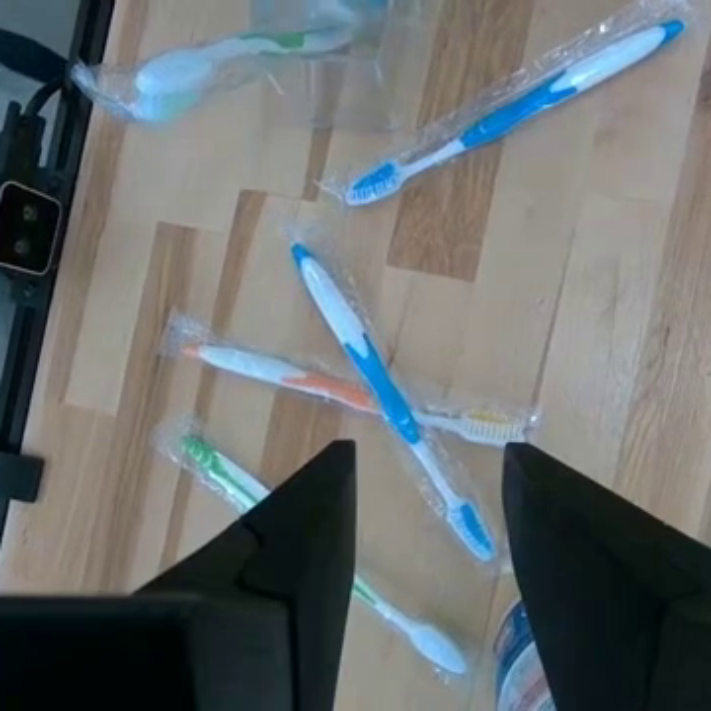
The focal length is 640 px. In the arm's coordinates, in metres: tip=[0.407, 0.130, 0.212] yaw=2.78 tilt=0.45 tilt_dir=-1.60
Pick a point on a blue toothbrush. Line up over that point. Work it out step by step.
Blue toothbrush: at (463, 520)
Spot straight below the gripper: (455, 421)
Gap right in the picture: about 0.003 m
Gap up in the picture: about -0.050 m
Picture right, in the arm's axes = (cos(yaw), sin(yaw)) = (cos(2.78), sin(2.78)) = (-0.935, 0.354)
Picture up, in the arm's axes = (-sin(yaw), cos(yaw)) = (-0.354, -0.935)
Move = gap right * picture right + gap up * picture up = 0.003 * (-0.935, 0.354) + (-0.050) * (-0.354, -0.935) = (0.015, 0.048) m
New position = tip + move = (0.407, 0.130) + (0.015, 0.048) = (0.422, 0.178) m
Distance to move = sqrt(0.015^2 + 0.048^2) = 0.050 m
Lined up before the move (within 0.02 m)? 0.050 >= 0.02, so no
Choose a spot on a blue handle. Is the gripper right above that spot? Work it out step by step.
Blue handle: at (542, 97)
Spot straight below the gripper: (455, 421)
Gap right in the picture: about 0.043 m
Gap up in the picture: about 0.161 m
Picture right, in the arm's axes = (cos(yaw), sin(yaw)) = (cos(2.78), sin(2.78)) = (-0.935, 0.354)
Picture up, in the arm's axes = (-sin(yaw), cos(yaw)) = (-0.354, -0.935)
Move = gap right * picture right + gap up * picture up = 0.043 * (-0.935, 0.354) + 0.161 * (-0.354, -0.935) = (-0.097, -0.135) m
New position = tip + move = (0.407, 0.130) + (-0.097, -0.135) = (0.310, -0.005) m
Distance to move = sqrt((-0.097)^2 + (-0.135)^2) = 0.166 m
Lined up (within 0.02 m)? 0.166 >= 0.02, so no
